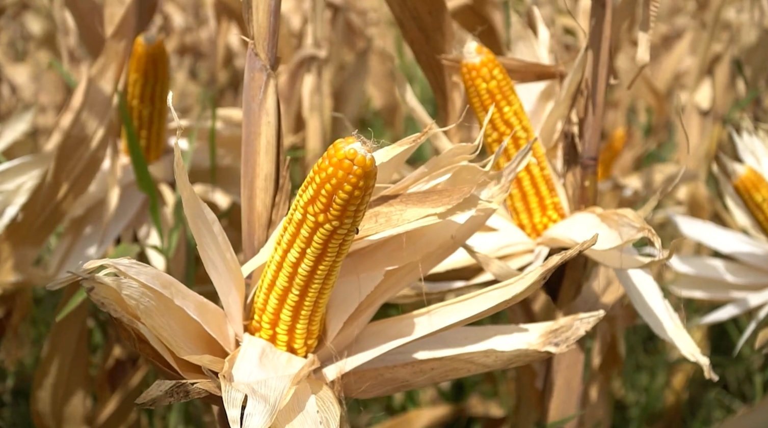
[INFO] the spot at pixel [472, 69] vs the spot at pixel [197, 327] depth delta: 11 cm
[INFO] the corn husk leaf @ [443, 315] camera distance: 69 cm
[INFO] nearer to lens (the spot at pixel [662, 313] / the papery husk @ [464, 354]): the papery husk @ [464, 354]
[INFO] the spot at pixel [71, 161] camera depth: 87 cm
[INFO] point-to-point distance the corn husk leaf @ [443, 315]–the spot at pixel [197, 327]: 17 cm
